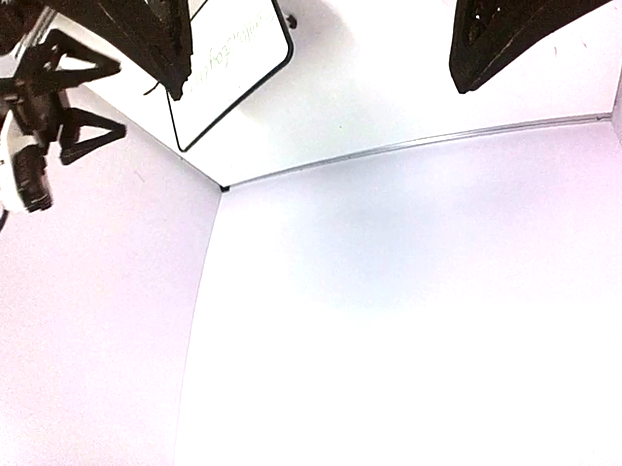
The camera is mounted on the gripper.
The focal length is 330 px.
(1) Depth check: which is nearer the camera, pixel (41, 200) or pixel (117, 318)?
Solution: pixel (41, 200)
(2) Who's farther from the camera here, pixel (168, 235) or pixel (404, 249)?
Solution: pixel (168, 235)
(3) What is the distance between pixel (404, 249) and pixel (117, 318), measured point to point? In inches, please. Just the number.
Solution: 27.6
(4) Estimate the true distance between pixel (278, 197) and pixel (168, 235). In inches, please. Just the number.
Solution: 13.1
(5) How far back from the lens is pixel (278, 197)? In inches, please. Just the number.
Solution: 37.1
